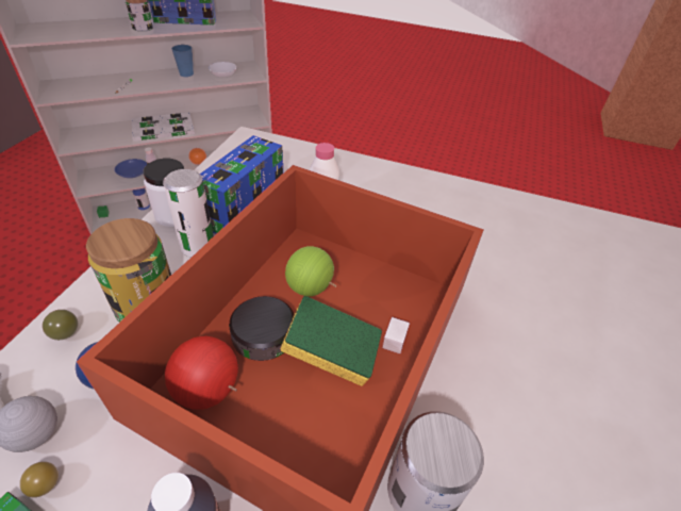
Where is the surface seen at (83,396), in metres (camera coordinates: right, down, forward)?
(-0.305, 0.167, 0.537)

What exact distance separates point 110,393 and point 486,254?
0.576 metres

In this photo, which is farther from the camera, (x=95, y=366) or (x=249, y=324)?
(x=249, y=324)

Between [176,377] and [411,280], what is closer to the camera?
[176,377]

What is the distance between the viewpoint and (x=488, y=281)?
707mm

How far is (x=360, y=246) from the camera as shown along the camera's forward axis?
0.725 meters

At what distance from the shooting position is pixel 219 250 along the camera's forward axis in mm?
576

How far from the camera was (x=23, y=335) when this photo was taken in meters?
0.593

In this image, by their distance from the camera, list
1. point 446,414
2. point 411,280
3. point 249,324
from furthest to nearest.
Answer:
point 411,280, point 249,324, point 446,414

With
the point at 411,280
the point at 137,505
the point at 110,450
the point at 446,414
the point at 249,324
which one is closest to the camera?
the point at 446,414

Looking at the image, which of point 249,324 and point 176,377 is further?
point 249,324

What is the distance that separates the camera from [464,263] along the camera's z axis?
0.561 m

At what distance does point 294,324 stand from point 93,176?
1.876m

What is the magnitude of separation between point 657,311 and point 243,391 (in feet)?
2.015

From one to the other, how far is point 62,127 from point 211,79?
2.211 feet

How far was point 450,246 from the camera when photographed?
641 millimetres

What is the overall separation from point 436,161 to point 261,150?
207.8 centimetres

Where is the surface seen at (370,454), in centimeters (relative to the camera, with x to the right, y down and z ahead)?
(3.4, 22.1, 50.4)

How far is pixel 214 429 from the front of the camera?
0.396 metres

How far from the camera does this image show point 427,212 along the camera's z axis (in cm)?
63.0

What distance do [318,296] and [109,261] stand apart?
0.280m

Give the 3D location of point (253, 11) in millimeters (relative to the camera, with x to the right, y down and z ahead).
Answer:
(-351, -987, 1830)

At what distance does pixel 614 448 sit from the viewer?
526mm
